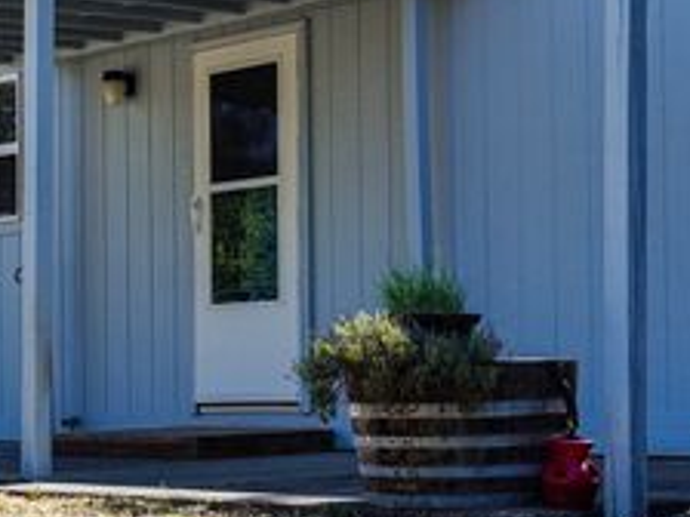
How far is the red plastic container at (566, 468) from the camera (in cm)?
592.2
